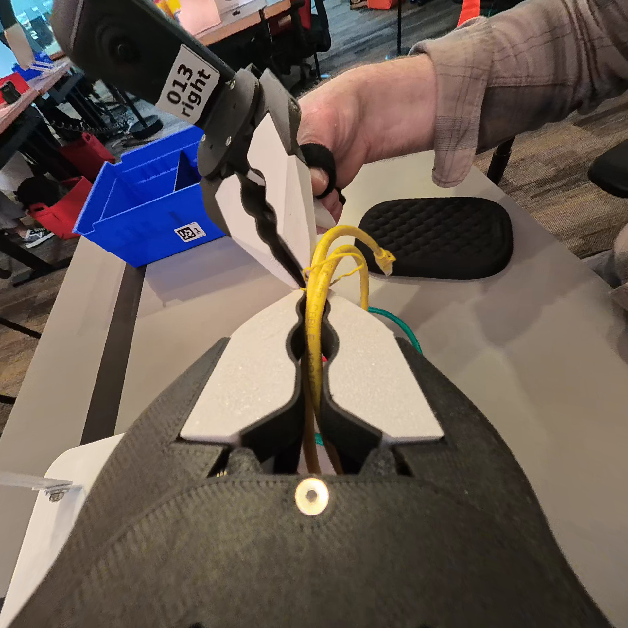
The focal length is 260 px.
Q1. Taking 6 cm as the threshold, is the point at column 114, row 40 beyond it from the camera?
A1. Yes.

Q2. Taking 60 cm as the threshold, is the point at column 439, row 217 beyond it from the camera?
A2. No.

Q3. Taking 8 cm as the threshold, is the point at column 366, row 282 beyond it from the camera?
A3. Yes.

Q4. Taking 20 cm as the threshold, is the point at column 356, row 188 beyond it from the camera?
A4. Yes.

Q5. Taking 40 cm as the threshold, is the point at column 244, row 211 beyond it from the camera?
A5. No.

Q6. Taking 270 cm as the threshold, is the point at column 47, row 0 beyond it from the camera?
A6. Yes.

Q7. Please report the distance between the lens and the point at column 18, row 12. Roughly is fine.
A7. 382 cm.

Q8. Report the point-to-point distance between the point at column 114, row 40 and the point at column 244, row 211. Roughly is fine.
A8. 10 cm.

